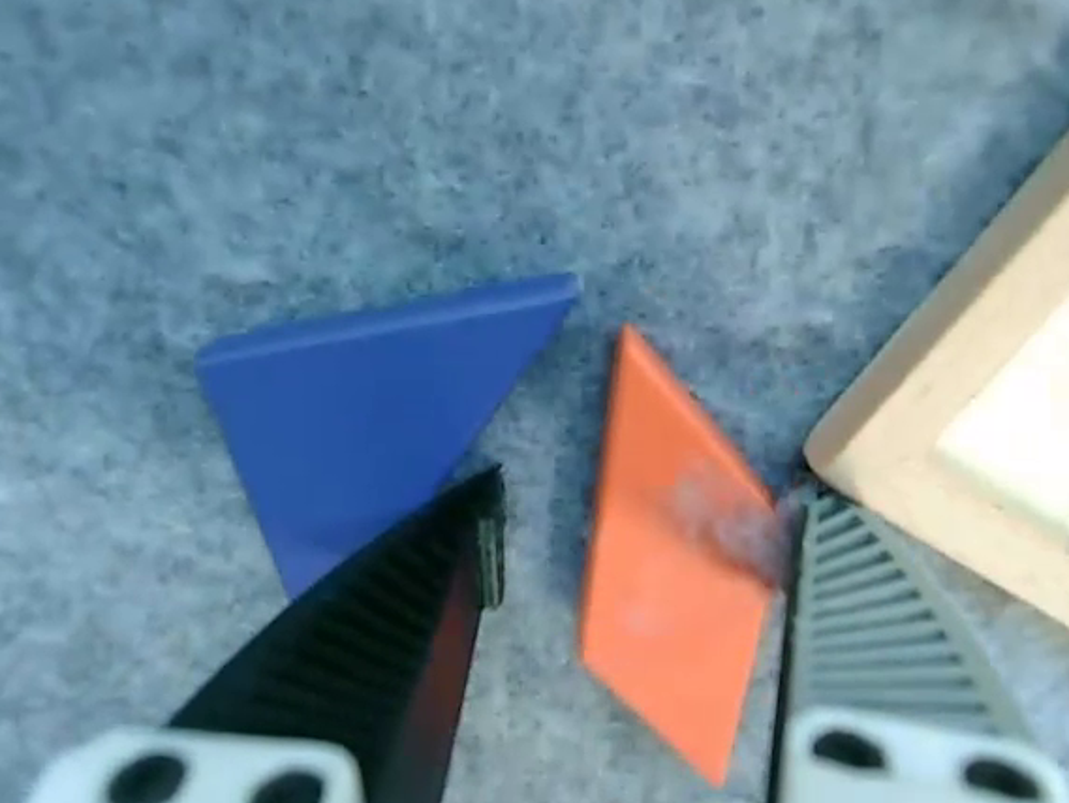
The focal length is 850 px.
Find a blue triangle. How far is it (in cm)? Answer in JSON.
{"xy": [348, 412], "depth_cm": 10.9}
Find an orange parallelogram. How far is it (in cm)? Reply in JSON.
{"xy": [673, 614], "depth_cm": 11.9}
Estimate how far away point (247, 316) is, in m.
0.11
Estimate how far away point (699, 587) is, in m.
0.12
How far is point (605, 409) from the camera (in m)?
0.11
